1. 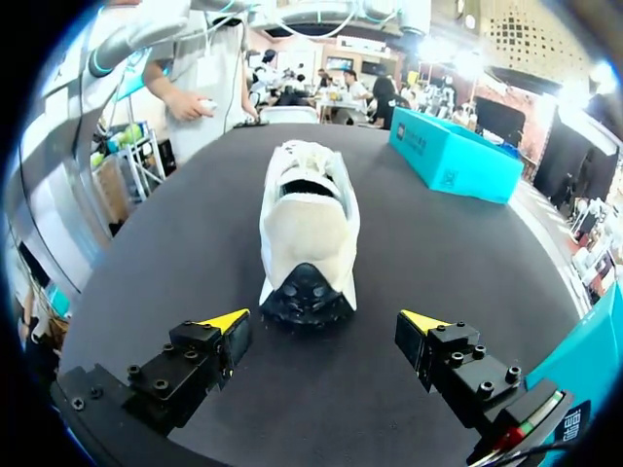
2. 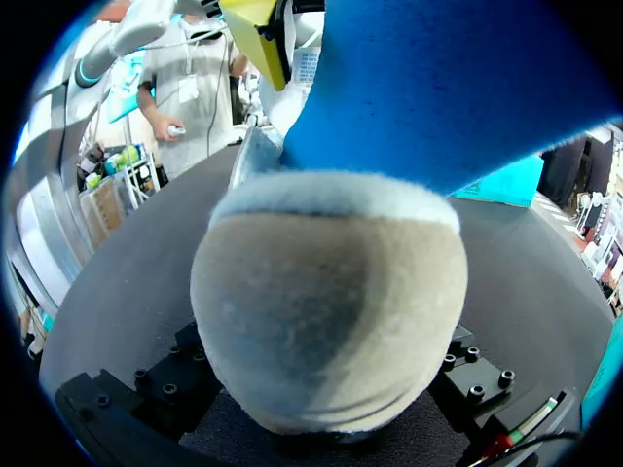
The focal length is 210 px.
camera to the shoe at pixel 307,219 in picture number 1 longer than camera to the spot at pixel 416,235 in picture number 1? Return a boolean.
False
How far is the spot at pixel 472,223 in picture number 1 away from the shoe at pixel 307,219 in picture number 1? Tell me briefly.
Straight line: 37.0 centimetres.
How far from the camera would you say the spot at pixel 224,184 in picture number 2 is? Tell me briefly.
It's about 35.3 centimetres away.
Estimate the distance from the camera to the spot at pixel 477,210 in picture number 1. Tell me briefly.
37.0 centimetres, roughly.
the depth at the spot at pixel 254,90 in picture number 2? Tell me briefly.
About 221.2 centimetres from the camera.
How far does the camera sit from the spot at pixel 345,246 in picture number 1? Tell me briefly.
13.4 centimetres from the camera.
